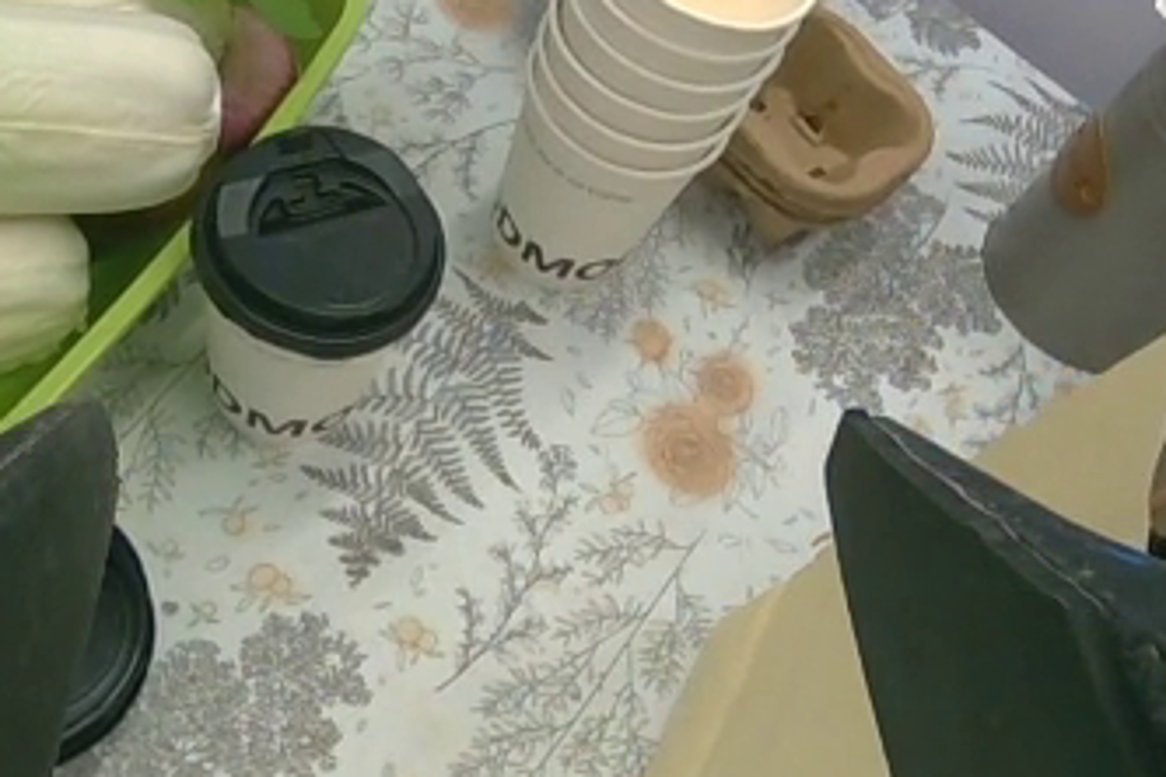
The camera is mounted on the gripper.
**Would taping a card over the right half of the image leave the black lid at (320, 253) mostly uncovered?**
yes

**Panning which way, right or left, would bring the black lid through the centre of the view before it exits?**
left

